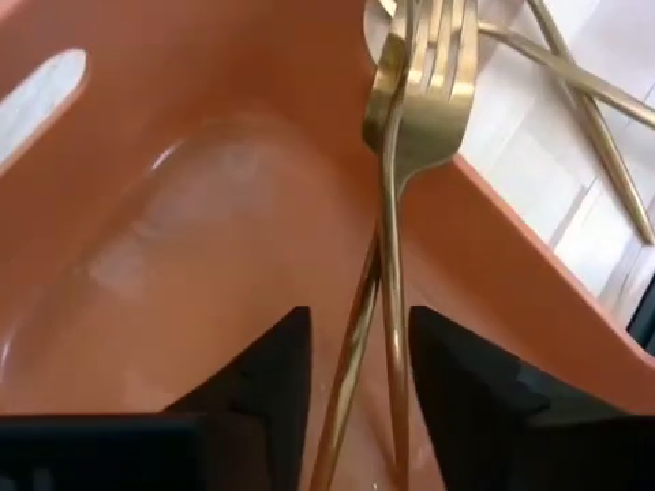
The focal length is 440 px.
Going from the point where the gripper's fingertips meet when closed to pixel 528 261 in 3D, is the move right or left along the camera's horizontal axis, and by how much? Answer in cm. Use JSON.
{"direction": "right", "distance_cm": 5.1}

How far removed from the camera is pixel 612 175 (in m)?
0.197

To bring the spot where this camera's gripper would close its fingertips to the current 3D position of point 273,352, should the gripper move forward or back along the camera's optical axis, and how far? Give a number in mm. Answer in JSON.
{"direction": "back", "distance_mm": 31}

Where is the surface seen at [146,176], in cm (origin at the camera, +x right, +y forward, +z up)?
(-5.5, 13.4, 2.1)

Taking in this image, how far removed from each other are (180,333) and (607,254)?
0.186m

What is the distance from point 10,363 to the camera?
125mm

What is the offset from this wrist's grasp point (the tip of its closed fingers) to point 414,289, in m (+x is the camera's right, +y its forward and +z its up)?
(0.024, 0.055, 0.004)

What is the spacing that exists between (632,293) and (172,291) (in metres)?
0.204

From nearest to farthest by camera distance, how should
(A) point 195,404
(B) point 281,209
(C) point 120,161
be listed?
(A) point 195,404 < (C) point 120,161 < (B) point 281,209

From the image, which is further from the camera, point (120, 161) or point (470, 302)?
point (470, 302)

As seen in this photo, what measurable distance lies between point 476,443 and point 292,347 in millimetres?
35

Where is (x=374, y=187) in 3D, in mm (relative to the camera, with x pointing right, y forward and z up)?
(16, 147, 19)

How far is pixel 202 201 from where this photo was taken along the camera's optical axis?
0.140 m

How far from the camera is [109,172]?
0.127 m

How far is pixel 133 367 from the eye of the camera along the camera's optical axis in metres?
0.135

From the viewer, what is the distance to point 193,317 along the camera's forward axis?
140mm

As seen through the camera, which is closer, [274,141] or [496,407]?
[496,407]

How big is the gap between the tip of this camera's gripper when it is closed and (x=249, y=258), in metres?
0.052

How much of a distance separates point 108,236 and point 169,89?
0.155ft

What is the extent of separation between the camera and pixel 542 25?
18.2 centimetres

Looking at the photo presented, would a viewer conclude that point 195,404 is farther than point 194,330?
No

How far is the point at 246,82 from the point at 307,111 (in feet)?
0.069

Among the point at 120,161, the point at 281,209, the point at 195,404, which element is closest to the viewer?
the point at 195,404

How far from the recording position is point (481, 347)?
8.1 centimetres

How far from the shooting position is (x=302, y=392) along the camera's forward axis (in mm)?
83

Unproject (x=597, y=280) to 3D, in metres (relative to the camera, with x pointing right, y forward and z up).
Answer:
(0.121, 0.200, -0.016)

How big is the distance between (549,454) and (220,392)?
44 millimetres
